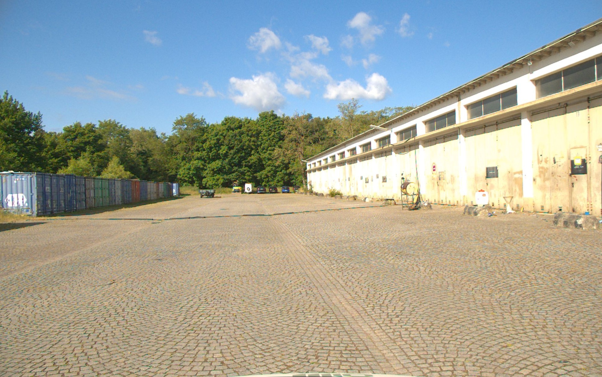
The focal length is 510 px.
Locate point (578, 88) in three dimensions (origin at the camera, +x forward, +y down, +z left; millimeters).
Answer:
(16645, -3048, -8956)

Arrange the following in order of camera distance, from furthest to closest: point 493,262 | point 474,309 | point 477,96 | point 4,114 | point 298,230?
point 4,114
point 477,96
point 298,230
point 493,262
point 474,309

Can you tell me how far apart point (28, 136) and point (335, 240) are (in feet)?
220

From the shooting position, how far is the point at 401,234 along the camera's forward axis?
47.6 feet

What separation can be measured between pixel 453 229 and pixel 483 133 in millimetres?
10051

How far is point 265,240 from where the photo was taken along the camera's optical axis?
1470 centimetres

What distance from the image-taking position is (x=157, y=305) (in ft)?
21.7

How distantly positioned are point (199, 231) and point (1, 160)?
1151 inches

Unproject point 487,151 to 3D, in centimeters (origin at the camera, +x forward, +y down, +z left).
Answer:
(2294, -144, -824)

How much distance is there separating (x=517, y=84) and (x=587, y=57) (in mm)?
4184

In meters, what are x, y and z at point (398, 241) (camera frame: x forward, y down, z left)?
(12.94, 1.35, -2.36)

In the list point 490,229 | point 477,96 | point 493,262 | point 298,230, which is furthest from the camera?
point 477,96

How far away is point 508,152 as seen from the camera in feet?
69.6

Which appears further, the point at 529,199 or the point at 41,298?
the point at 529,199

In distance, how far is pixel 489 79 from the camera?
22.1 m

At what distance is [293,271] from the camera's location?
912 cm

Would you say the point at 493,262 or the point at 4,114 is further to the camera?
the point at 4,114

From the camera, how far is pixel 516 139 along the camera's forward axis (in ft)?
67.6

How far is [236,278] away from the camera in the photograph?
8542 millimetres

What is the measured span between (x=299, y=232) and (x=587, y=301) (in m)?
11.8

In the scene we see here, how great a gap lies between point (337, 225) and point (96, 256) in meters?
9.42

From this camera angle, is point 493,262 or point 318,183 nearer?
point 493,262

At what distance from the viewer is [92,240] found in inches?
673
